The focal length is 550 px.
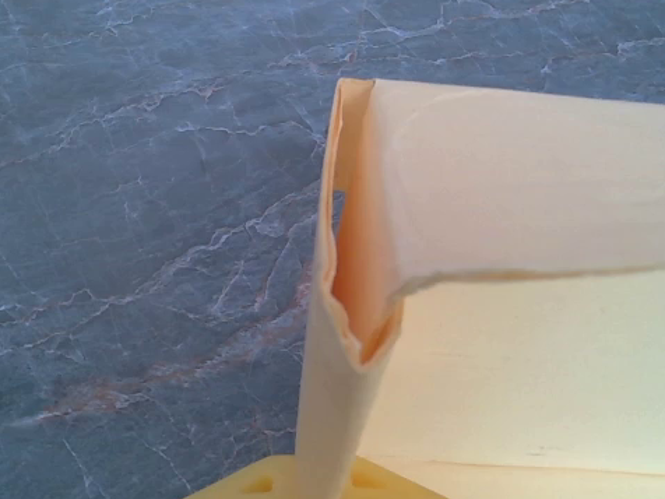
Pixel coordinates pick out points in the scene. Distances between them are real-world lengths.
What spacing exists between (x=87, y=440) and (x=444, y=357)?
0.356ft

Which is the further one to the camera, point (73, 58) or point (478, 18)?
point (478, 18)

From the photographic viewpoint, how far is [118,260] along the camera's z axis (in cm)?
18.2

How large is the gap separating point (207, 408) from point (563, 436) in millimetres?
98

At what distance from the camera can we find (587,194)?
0.081 metres

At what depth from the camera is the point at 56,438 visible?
150 mm

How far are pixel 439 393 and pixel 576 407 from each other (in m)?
0.031

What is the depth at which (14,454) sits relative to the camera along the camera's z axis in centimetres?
14.6

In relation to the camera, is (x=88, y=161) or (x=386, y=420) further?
(x=88, y=161)

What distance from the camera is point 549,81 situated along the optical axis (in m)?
0.269

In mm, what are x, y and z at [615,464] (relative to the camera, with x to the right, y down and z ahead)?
(71, 54, 138)

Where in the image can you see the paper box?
(341, 394)

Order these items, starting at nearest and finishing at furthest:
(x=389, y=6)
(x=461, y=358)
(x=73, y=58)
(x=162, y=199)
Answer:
1. (x=461, y=358)
2. (x=162, y=199)
3. (x=73, y=58)
4. (x=389, y=6)

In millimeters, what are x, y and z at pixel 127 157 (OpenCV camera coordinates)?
(-77, -34, 205)

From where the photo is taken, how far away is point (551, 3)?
0.302 m

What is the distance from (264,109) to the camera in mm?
229

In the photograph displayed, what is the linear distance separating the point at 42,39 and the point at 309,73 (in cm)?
11.3

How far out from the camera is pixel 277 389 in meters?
0.169
